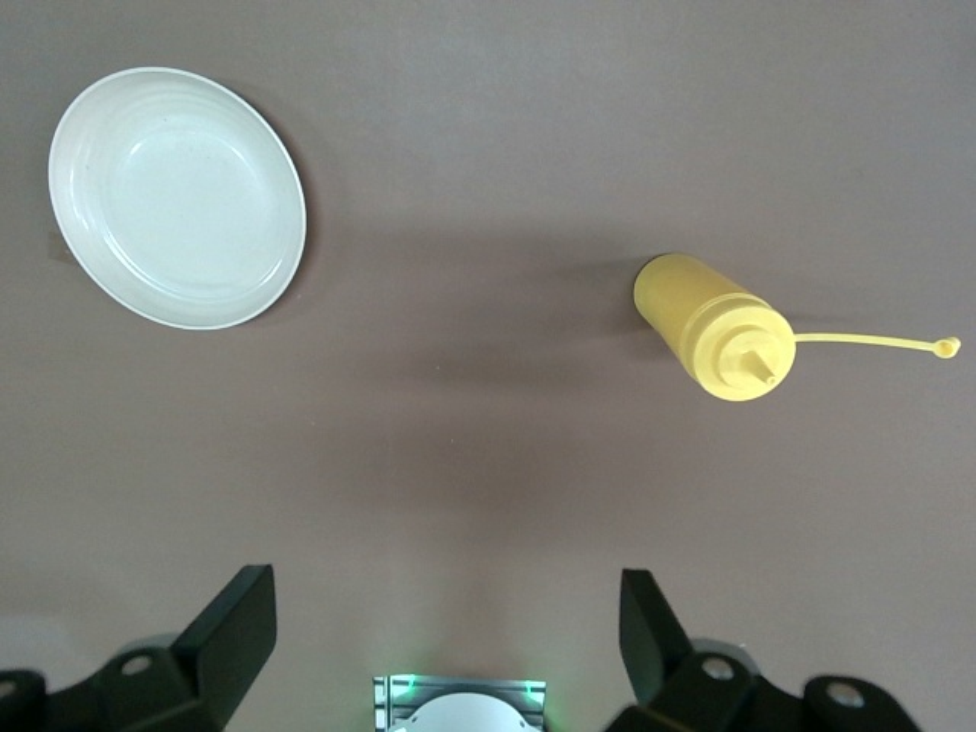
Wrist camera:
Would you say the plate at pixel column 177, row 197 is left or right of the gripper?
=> left
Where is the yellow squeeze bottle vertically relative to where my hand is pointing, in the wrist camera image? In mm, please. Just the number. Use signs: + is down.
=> -57
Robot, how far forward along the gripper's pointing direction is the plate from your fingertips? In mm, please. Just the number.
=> 333
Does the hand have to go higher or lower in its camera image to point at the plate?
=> up
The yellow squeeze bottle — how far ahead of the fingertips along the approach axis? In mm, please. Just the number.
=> 187
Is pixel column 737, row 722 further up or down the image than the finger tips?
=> down
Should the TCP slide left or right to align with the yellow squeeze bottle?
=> right
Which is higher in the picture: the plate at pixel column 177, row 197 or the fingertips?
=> the plate at pixel column 177, row 197
